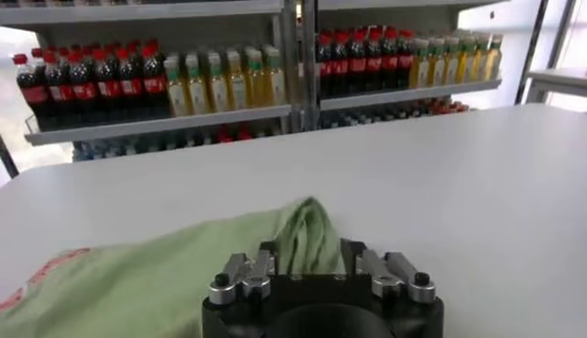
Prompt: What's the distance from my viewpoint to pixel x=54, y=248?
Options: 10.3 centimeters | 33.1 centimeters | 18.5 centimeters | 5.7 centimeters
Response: 33.1 centimeters

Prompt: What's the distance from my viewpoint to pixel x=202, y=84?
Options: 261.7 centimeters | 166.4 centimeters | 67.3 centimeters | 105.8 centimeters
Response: 105.8 centimeters

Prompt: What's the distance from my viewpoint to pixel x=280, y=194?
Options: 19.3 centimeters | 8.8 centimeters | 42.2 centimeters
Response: 42.2 centimeters

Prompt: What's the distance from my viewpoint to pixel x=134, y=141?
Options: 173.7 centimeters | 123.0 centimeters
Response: 123.0 centimeters

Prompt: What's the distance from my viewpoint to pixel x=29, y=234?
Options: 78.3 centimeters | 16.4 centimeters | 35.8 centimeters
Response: 35.8 centimeters

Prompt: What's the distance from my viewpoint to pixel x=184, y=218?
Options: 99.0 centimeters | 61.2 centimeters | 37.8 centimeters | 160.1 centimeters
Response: 37.8 centimeters

